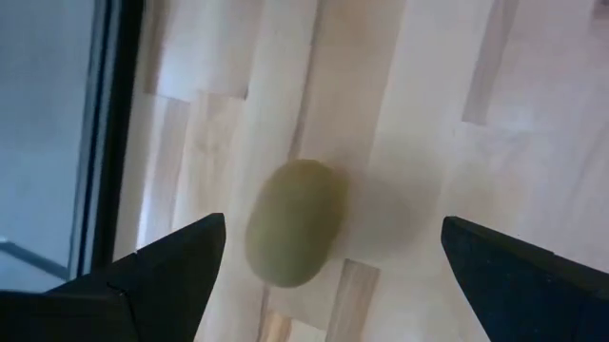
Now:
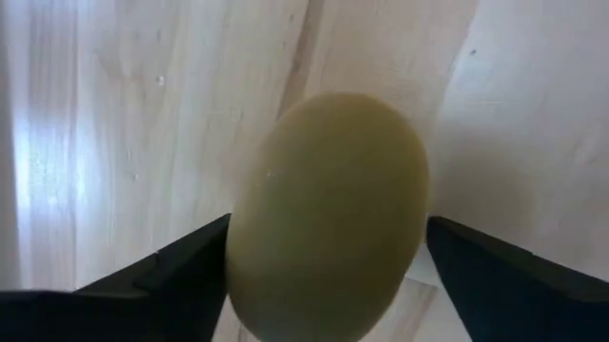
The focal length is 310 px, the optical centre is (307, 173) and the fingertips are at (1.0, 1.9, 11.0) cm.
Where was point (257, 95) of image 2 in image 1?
[273, 158]
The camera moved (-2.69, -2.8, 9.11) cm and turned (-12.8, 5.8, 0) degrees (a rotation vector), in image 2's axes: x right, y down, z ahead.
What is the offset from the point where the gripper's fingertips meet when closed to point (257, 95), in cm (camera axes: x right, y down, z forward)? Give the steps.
In image 1: (273, 158)
Lens distortion: small, but there's too little parallax to triangulate reliably
Depth ~ 10.0 cm
Right of the camera = (x - centre x) * depth / focal length = (257 - 307) * 10.0 / 310 = -1.6 cm
Down from the camera = (y - centre y) * depth / focal length = (95 - 173) * 10.0 / 310 = -2.5 cm
Offset = (right, down, depth) - fingertips = (-1.6, -2.5, 10.0) - (1.0, 1.9, 11.0) = (-2.6, -4.4, -1.0) cm
Is that point where the fingertips would close? no
